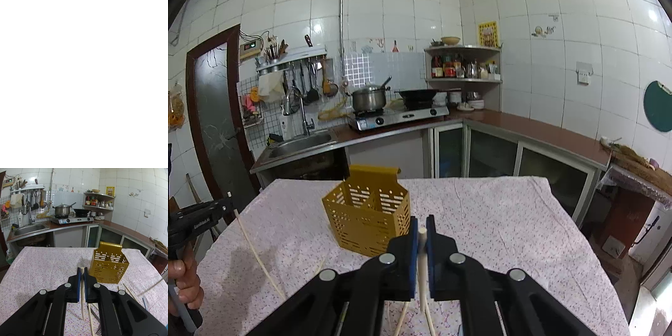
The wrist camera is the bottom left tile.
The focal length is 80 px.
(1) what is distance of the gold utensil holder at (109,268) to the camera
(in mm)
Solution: 302mm
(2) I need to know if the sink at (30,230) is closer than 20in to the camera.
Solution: No
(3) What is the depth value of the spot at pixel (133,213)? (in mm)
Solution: 1346mm
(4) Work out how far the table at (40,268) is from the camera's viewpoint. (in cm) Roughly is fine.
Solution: 36cm
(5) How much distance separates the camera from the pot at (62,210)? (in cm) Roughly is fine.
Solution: 103cm
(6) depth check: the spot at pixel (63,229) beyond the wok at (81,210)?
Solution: No
